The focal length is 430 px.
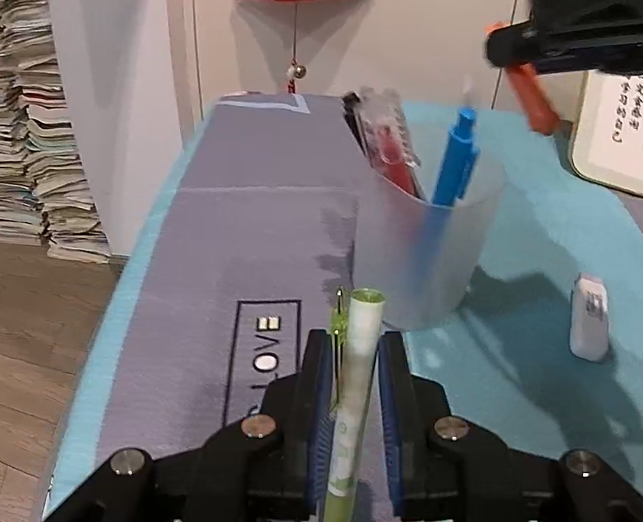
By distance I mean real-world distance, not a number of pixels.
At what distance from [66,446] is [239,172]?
0.26 metres

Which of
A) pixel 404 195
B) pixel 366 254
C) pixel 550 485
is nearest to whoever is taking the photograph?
pixel 550 485

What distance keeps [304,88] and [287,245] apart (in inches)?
18.57

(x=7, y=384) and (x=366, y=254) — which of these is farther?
(x=7, y=384)

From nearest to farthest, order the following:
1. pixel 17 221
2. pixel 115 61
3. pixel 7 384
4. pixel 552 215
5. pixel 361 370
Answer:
pixel 361 370, pixel 552 215, pixel 115 61, pixel 7 384, pixel 17 221

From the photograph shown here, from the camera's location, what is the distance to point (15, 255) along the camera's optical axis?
0.98 meters

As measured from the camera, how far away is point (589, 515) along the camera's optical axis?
0.05 metres

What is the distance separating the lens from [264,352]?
0.23 m

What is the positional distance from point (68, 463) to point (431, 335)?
216 mm

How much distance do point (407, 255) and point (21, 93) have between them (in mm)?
941

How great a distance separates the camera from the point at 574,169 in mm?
376

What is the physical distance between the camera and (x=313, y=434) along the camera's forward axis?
0.08 meters

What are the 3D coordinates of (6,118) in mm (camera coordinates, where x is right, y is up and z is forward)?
(-739, 310, 752)

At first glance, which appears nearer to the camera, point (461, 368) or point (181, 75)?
point (461, 368)

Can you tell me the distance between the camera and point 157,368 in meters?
0.22

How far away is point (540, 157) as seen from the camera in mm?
401

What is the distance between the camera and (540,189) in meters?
0.36

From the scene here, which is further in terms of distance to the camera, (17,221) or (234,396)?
(17,221)

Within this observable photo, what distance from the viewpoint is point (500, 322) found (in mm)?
250

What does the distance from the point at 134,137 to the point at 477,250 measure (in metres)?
0.66

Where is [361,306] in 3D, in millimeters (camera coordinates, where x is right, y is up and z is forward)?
(11, -13, 123)

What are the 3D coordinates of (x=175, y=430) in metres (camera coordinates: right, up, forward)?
(-0.074, -0.085, 0.194)

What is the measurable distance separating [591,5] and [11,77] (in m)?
1.01
